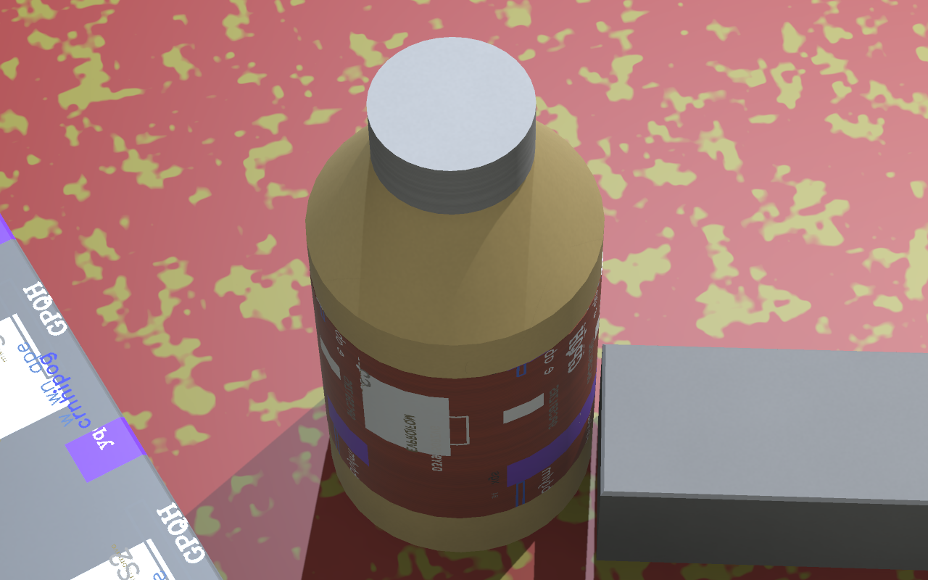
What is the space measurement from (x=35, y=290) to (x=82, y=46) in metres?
0.14

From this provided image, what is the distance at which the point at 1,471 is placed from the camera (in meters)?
0.45

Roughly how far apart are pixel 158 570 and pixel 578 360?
3.76 inches

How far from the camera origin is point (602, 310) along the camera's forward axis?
551 millimetres

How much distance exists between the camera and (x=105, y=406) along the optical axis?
452mm

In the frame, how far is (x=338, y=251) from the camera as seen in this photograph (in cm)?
45.6

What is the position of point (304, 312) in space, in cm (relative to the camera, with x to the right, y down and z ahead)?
(-3.6, 0.5, 55.2)

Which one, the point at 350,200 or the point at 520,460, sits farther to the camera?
the point at 520,460

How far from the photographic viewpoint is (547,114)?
0.58 m

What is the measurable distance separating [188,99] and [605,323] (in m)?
0.12

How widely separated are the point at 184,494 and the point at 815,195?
0.524 ft

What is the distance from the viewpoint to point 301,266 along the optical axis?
0.56 m

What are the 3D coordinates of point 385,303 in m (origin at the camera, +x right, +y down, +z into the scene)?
(-0.014, 0.002, 0.451)

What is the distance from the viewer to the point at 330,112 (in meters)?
0.58

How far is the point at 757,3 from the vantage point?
0.60 m

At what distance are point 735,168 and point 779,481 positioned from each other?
0.339 feet

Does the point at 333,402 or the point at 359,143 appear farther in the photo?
the point at 333,402

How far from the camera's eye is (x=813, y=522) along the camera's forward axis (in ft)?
1.64

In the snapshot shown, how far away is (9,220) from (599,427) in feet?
0.49

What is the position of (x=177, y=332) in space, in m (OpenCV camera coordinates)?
(-0.064, 0.009, 0.550)
